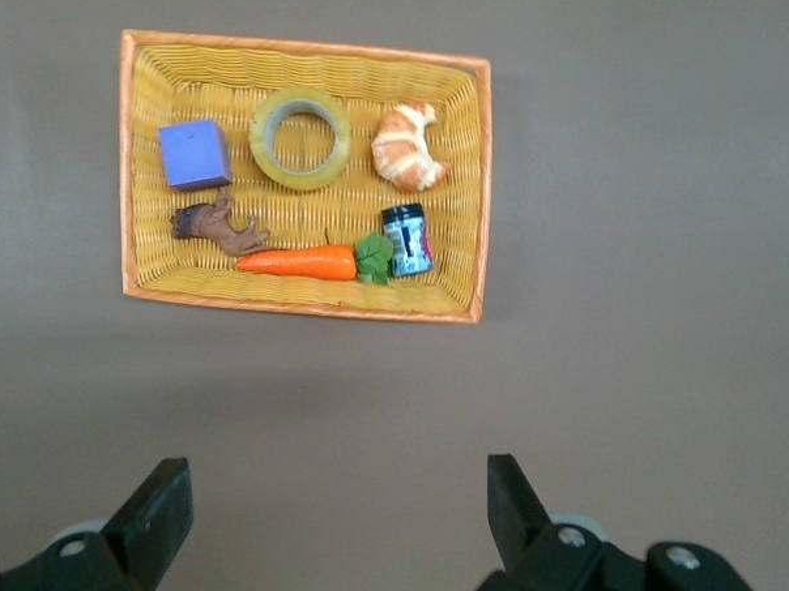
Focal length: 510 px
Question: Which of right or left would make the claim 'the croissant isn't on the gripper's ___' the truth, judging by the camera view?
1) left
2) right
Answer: 1)

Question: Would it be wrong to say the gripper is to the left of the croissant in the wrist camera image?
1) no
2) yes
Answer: 1)

